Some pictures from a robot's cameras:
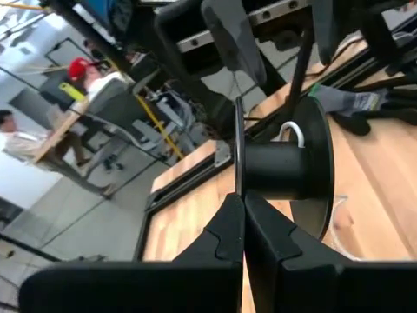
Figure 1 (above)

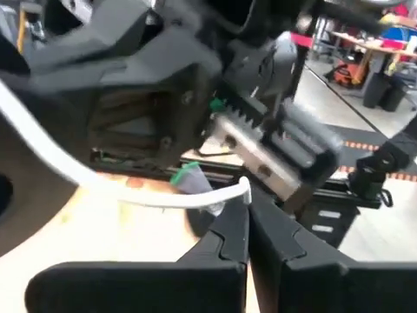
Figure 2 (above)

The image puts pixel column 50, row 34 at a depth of 173 mm.
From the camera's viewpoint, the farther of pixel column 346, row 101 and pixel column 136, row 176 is pixel column 346, row 101.
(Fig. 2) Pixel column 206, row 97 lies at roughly 122 mm from the camera.
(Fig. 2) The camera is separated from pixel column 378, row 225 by 1706 mm.
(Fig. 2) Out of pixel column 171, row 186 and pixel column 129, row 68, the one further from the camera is pixel column 171, row 186.
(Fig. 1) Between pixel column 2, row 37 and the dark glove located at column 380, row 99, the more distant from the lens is pixel column 2, row 37.
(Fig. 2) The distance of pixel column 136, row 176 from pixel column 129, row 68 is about 476 mm.
